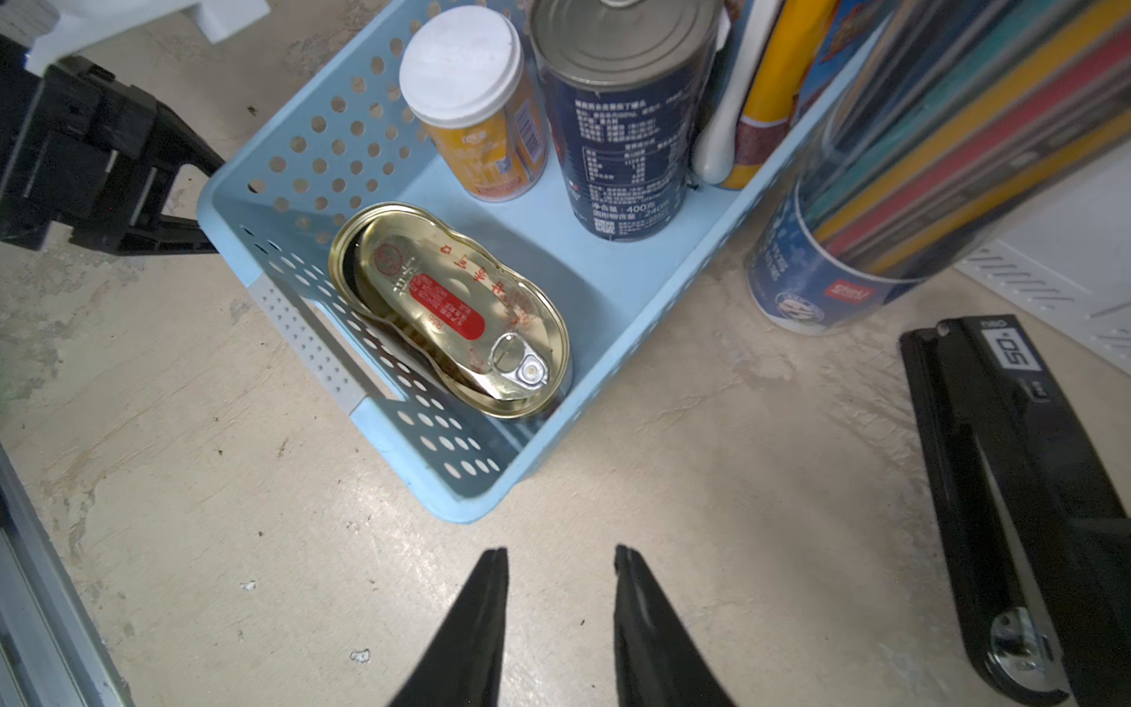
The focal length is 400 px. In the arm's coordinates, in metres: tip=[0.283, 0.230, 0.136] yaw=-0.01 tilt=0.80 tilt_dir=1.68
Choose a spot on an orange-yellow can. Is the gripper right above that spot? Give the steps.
Orange-yellow can: pixel (465, 82)
Going straight down, the gripper lands at: (588, 534)
Gap right in the image ≈ -0.056 m
Gap up in the image ≈ 0.208 m
Image right, in the arm's axes = (cos(yaw), sin(yaw)) = (cos(-0.01), sin(-0.01)) = (1.000, -0.010)
Image up, in the arm's axes = (-sin(yaw), cos(yaw)) = (0.010, 1.000)
Move = gap right × image right + gap up × image up = -0.056 × (1.000, -0.010) + 0.208 × (0.010, 1.000) = (-0.054, 0.209) m
New position = tip + move = (0.283, 0.230) + (-0.054, 0.209) = (0.229, 0.439) m
Distance to move = √((-0.054)² + 0.209²) = 0.216 m
Lined up (within 0.02 m)? 0.216 ≥ 0.02, so no
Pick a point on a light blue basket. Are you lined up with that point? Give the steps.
Light blue basket: pixel (304, 175)
Going straight down, the gripper lands at: (588, 534)
Gap right in the image ≈ -0.165 m
Gap up in the image ≈ 0.187 m
Image right, in the arm's axes = (cos(yaw), sin(yaw)) = (cos(-0.01), sin(-0.01)) = (1.000, -0.010)
Image up, in the arm's axes = (-sin(yaw), cos(yaw)) = (0.010, 1.000)
Move = gap right × image right + gap up × image up = -0.165 × (1.000, -0.010) + 0.187 × (0.010, 1.000) = (-0.163, 0.189) m
New position = tip + move = (0.283, 0.230) + (-0.163, 0.189) = (0.120, 0.419) m
Distance to move = √((-0.163)² + 0.189²) = 0.250 m
Lined up (within 0.02 m)? 0.250 ≥ 0.02, so no
